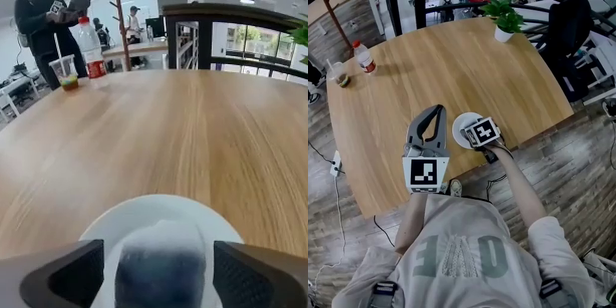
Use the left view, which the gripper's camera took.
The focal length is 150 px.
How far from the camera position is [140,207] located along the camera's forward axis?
0.453ft

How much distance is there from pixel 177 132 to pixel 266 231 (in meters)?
0.18

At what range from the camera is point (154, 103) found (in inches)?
13.16

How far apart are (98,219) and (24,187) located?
0.16m

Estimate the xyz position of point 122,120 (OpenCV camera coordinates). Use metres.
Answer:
(-0.061, -0.067, 0.295)

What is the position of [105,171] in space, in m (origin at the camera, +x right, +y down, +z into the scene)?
(-0.064, 0.022, 0.197)

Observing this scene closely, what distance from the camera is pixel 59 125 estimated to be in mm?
322

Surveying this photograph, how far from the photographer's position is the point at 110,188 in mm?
174

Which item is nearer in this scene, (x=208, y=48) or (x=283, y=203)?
(x=283, y=203)

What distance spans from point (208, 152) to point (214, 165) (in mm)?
27

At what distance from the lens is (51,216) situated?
0.15m

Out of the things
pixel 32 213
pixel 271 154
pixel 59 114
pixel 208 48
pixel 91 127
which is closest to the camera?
pixel 32 213

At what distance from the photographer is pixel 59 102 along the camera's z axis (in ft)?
1.47

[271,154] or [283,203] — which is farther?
[271,154]

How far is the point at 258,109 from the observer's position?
0.947 ft

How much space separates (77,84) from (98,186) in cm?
54.7

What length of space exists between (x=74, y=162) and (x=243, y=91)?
42.1 cm

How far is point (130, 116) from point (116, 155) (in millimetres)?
114

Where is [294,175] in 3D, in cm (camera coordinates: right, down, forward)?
(18.5, 2.5, 15.8)

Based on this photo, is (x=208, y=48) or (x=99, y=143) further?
(x=208, y=48)

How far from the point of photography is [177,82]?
0.43 m

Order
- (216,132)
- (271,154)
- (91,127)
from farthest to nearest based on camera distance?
(91,127)
(216,132)
(271,154)

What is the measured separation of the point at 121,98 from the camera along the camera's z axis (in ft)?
1.27
